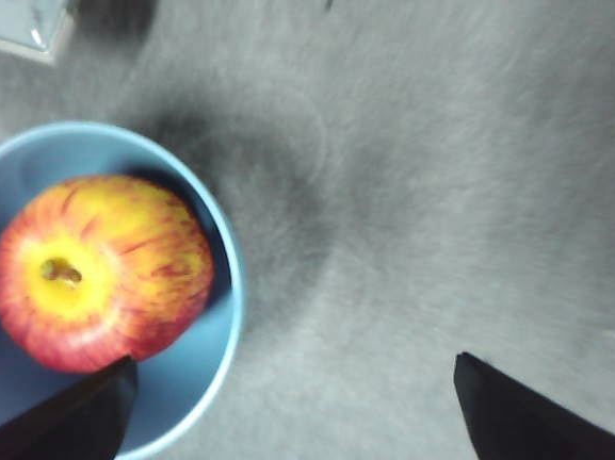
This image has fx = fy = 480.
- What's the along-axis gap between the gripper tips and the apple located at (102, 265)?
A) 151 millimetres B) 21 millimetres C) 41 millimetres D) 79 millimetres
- C)
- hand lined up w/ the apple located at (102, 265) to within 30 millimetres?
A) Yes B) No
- B)
